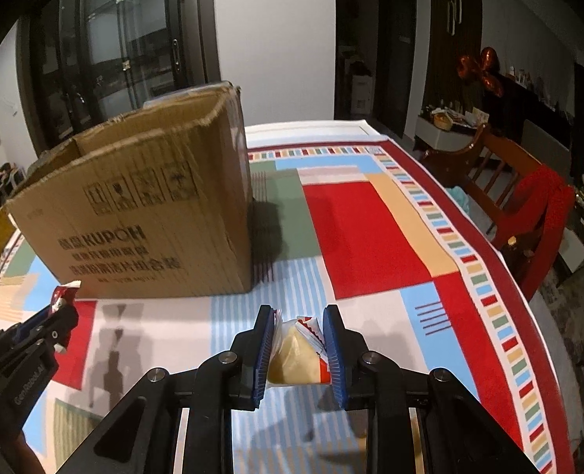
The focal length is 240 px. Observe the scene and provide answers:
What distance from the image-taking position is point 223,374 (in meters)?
0.064

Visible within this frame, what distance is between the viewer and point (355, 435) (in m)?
0.122

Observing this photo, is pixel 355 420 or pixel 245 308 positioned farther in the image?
pixel 245 308

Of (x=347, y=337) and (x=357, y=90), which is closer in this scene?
(x=347, y=337)

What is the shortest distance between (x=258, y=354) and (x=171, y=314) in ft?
0.531

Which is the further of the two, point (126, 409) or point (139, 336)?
point (139, 336)

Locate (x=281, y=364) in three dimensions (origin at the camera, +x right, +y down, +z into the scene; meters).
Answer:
(-0.005, 0.060, 0.103)

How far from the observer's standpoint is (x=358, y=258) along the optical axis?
0.240 meters

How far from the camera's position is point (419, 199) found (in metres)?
0.311

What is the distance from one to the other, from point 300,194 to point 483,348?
28.7cm

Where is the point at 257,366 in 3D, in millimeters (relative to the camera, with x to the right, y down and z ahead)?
(-12, 43, 71)

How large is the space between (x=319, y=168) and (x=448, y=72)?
234.2 centimetres

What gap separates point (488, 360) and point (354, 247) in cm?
18.4

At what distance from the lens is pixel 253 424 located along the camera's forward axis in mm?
132

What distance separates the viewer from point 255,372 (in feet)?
0.225

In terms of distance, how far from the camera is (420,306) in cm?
19.4

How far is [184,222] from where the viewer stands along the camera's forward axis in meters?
0.142

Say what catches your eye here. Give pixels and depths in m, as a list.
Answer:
- pale yellow snack (295, 352): 0.104 m
- counter (373, 231): 0.268 m
